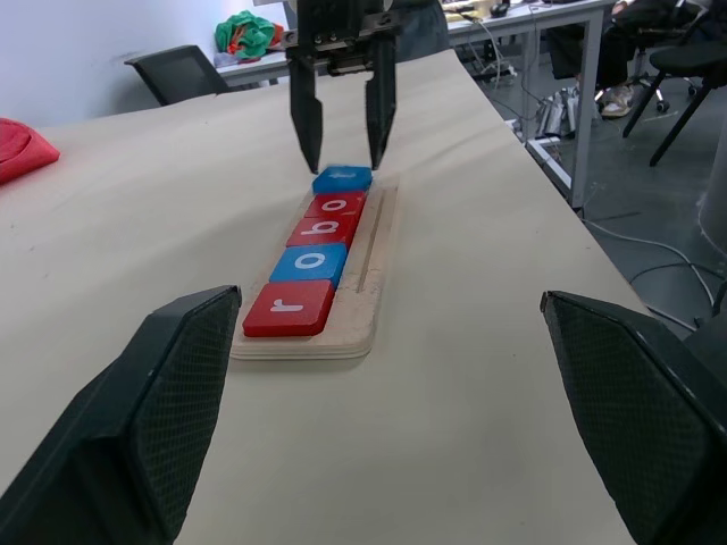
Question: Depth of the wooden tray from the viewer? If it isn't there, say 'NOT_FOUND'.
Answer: Around 205 mm

